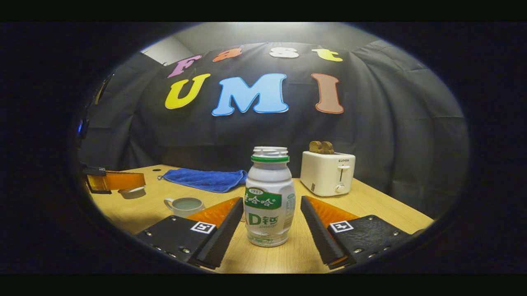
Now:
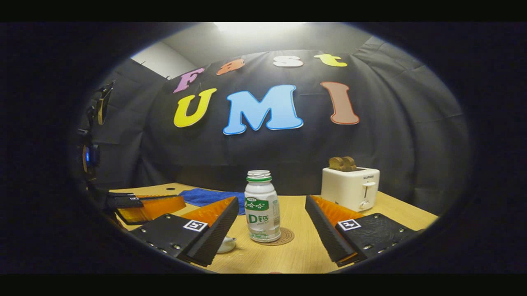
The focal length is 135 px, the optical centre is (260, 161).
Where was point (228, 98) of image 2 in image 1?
[220, 82]
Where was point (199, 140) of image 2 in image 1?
[188, 121]
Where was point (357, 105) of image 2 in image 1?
[344, 97]
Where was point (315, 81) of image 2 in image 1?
[306, 72]
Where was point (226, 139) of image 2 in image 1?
[213, 120]
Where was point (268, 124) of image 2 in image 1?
[255, 107]
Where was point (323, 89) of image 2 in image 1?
[313, 80]
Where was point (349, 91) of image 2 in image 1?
[338, 83]
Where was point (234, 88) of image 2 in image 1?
[227, 74]
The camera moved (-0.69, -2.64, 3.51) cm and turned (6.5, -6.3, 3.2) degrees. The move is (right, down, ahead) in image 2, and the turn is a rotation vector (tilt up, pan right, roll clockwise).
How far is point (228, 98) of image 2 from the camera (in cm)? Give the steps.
Same point in image 1: (220, 82)
Lens distortion: too large to triangulate
Estimated depth ≈ 62.9 cm
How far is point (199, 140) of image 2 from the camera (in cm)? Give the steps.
Same point in image 1: (188, 121)
Lens distortion: too large to triangulate
Estimated depth ≈ 67.7 cm
